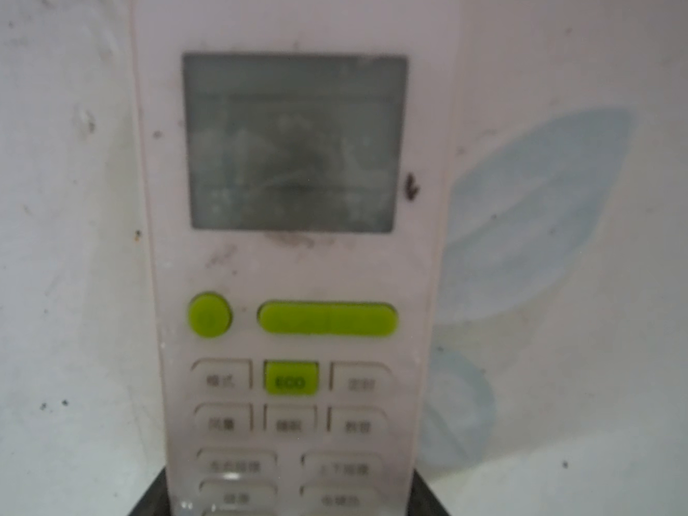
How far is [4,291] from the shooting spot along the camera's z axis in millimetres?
73

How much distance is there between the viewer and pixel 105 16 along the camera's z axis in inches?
2.62

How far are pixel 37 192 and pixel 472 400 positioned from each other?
0.117 meters

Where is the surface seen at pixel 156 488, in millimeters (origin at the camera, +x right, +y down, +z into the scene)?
(-43, 49, 71)

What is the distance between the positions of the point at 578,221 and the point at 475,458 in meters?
0.062

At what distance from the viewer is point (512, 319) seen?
3.64 inches

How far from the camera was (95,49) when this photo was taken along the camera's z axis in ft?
0.221

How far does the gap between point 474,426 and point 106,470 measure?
0.339ft

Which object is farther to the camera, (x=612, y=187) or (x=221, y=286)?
(x=612, y=187)

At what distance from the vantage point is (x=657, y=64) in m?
0.084

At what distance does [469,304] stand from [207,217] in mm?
65

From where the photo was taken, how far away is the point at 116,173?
7.2 centimetres

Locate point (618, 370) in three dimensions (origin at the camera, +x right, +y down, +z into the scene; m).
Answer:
(0.068, 0.027, 0.099)

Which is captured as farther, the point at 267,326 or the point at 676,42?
the point at 676,42

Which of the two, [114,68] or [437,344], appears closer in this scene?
[114,68]

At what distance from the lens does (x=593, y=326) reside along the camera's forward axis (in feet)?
0.313

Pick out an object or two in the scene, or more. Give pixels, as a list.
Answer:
- white remote control (296, 277)

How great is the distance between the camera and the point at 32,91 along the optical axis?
0.218 feet
